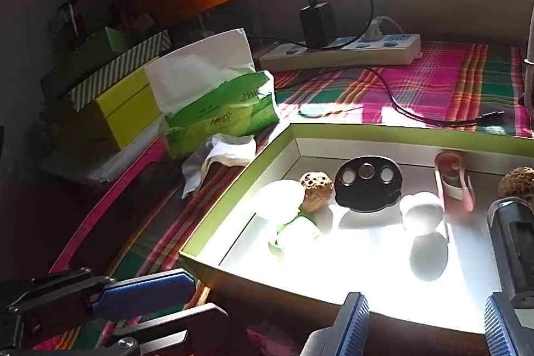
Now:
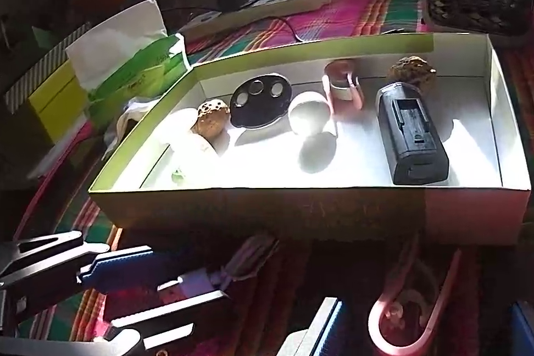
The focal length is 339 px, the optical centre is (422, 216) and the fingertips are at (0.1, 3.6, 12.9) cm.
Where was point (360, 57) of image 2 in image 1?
[470, 151]
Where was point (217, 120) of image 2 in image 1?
[321, 197]
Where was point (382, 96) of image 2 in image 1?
[497, 210]
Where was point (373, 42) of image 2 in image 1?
[483, 138]
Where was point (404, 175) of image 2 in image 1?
[518, 303]
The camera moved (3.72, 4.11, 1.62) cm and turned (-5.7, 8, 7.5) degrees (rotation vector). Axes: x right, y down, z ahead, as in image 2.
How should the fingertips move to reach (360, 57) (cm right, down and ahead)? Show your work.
In image 1: (470, 151)
Lens distortion: too large to triangulate
Depth by eye ~ 21.8 cm
Right of the camera ~ -4.4 cm
Down from the camera ~ -11.2 cm
Offset = (right, down, depth) - fingertips = (-4.4, -11.2, 21.8) - (0.1, 3.6, 12.9) = (-4.5, -14.8, 8.9) cm
If I closed now, would that point be between the fingertips? no
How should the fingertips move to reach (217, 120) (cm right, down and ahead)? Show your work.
In image 1: (321, 197)
Lens distortion: too large to triangulate
Depth by eye ~ 19.1 cm
Right of the camera ~ -13.8 cm
Down from the camera ~ -6.5 cm
Offset = (right, down, depth) - fingertips = (-13.8, -6.5, 19.1) - (0.1, 3.6, 12.9) = (-13.9, -10.1, 6.2) cm
If I closed now, would that point be between the fingertips? no
